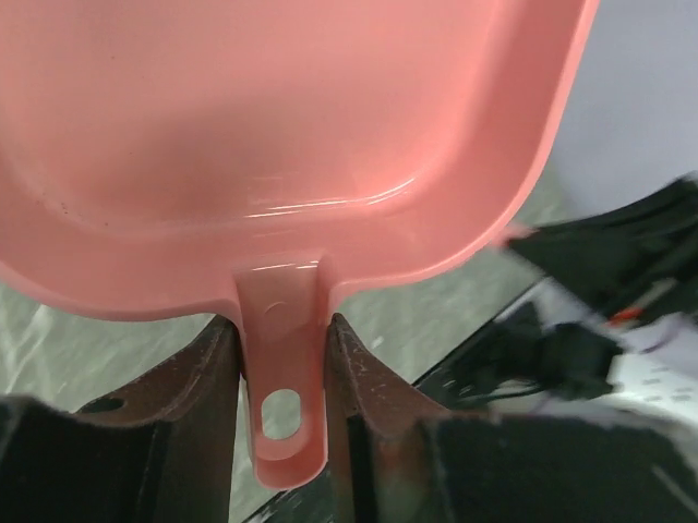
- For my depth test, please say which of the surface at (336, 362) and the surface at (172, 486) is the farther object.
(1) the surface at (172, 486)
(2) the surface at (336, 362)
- 2
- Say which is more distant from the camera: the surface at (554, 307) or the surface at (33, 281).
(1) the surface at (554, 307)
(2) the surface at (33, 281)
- 1
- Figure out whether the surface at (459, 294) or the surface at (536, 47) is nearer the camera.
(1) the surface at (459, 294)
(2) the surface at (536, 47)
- 2
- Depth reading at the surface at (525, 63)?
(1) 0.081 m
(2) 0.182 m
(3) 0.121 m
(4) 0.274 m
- 3
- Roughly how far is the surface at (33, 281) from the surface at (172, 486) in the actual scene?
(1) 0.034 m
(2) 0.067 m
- 2
